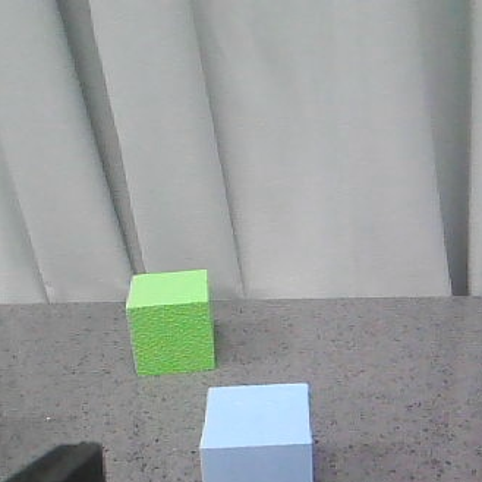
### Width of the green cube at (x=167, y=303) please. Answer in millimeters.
roughly 60 millimeters

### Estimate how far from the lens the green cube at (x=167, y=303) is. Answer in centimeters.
roughly 53.6 centimeters

